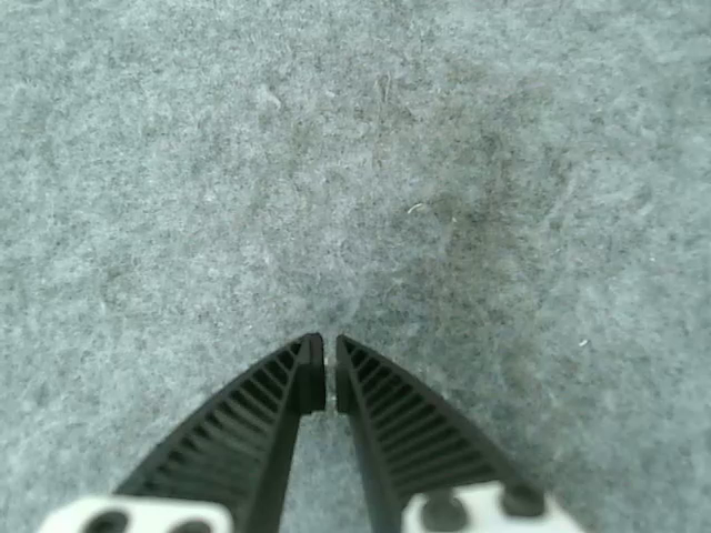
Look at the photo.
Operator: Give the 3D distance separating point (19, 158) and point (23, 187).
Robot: Somewhere around 1.1 cm.
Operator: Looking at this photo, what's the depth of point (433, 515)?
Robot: I'd estimate 7.0 cm.
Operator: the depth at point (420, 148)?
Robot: 17.0 cm, roughly.
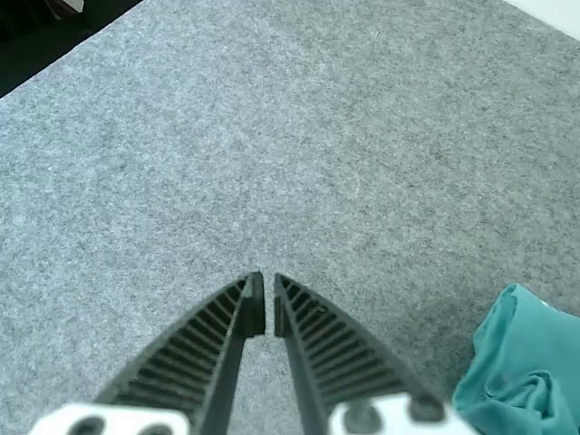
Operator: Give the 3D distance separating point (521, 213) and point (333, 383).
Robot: Somewhere around 28.3 cm.
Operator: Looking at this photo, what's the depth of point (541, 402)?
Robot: I'd estimate 22.2 cm.
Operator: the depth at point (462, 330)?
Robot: 27.8 cm, roughly.
